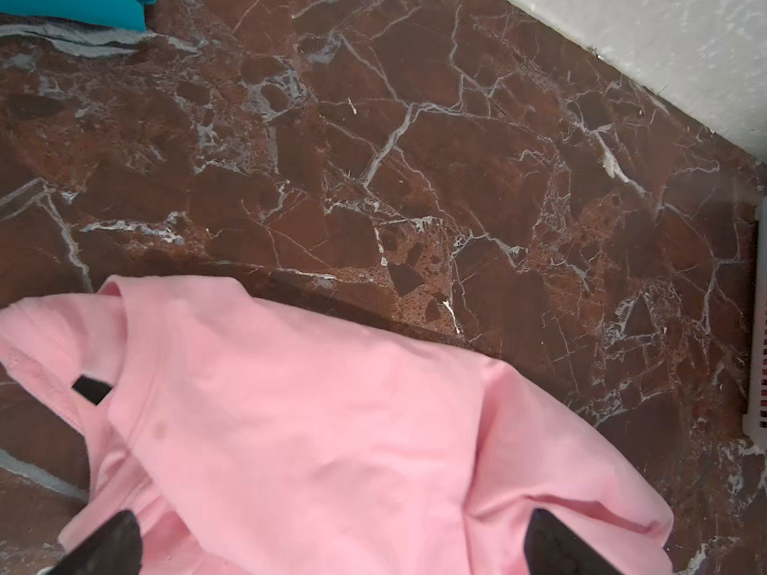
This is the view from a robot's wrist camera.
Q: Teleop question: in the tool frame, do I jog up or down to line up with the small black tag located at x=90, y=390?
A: down
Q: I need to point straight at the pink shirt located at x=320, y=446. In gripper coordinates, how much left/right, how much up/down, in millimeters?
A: 5 millimeters left / 79 millimeters down
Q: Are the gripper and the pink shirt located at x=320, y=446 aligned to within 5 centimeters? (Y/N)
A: N
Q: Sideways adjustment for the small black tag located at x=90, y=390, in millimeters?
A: 114 millimeters left
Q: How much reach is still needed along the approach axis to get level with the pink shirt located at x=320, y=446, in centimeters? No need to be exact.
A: 11 centimeters
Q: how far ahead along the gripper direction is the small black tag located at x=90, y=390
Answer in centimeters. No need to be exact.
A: 9 centimeters
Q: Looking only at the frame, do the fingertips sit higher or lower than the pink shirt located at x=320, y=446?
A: lower
